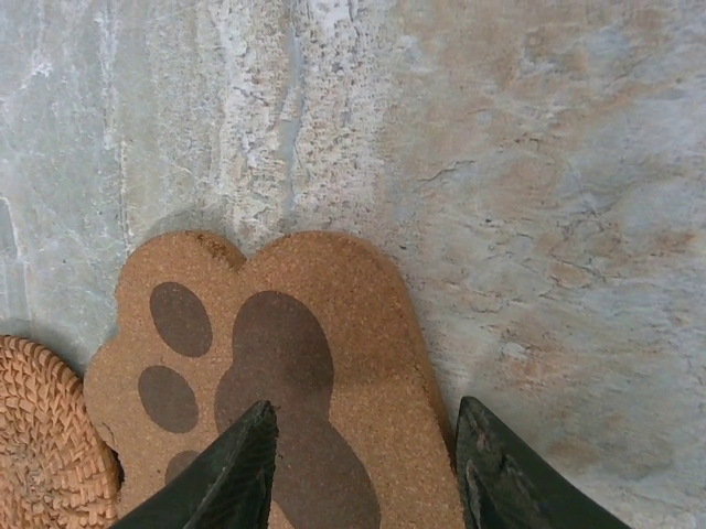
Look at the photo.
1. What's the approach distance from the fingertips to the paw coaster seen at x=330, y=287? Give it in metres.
0.018
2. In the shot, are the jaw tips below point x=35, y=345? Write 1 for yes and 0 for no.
1
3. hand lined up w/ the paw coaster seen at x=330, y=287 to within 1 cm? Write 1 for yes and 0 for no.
0
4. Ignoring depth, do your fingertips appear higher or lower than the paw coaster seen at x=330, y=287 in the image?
lower
